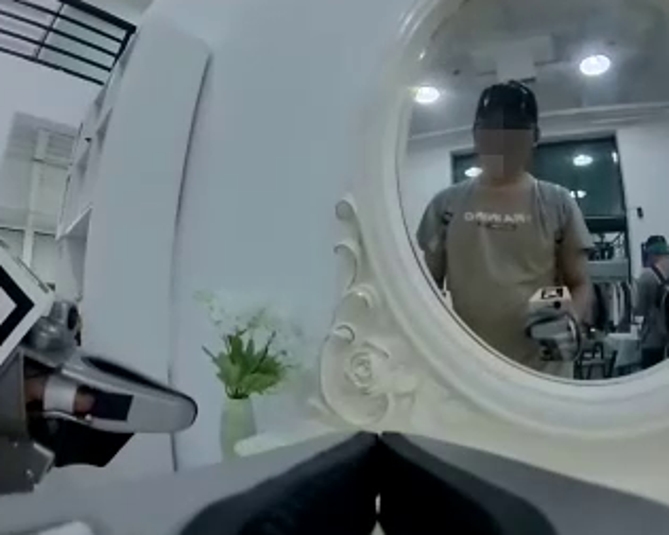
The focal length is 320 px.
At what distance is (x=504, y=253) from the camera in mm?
352

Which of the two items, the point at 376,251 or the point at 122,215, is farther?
the point at 122,215

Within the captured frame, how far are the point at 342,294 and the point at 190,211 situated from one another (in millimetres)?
675

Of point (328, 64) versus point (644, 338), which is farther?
point (328, 64)

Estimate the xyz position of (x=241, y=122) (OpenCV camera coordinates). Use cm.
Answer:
(-25.0, -37.9, 80.1)

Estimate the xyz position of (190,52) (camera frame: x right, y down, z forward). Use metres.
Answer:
(-0.526, -0.753, 0.987)

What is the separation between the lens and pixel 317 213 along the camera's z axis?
571 mm

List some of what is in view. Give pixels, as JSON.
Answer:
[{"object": "mirror", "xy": [582, 170]}]

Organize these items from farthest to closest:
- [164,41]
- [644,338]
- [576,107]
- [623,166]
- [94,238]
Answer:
[164,41] > [94,238] > [576,107] > [623,166] > [644,338]

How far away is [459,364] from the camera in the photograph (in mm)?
323

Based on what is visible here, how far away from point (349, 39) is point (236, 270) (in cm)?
54.8

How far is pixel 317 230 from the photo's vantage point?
56.6 cm

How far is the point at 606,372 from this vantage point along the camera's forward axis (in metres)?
0.262

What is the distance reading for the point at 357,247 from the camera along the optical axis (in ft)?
1.423

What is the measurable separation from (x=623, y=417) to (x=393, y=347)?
0.265 m

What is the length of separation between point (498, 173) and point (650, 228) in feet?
0.649

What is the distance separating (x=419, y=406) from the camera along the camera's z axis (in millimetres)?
361

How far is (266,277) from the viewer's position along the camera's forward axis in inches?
25.51
